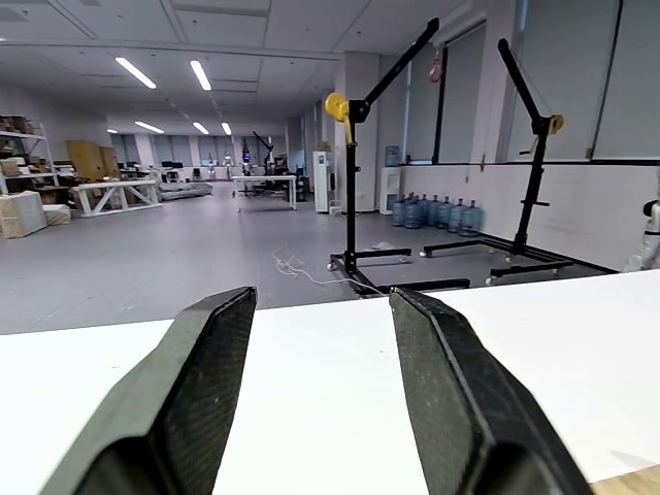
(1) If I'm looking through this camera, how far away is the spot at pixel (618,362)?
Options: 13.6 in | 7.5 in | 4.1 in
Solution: 13.6 in
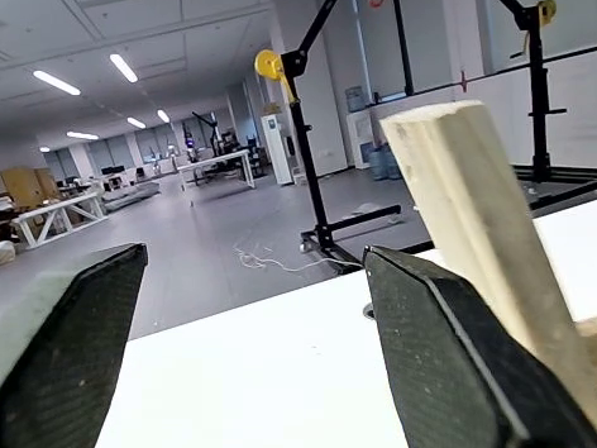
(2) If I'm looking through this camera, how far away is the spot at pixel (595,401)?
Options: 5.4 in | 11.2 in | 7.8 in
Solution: 5.4 in
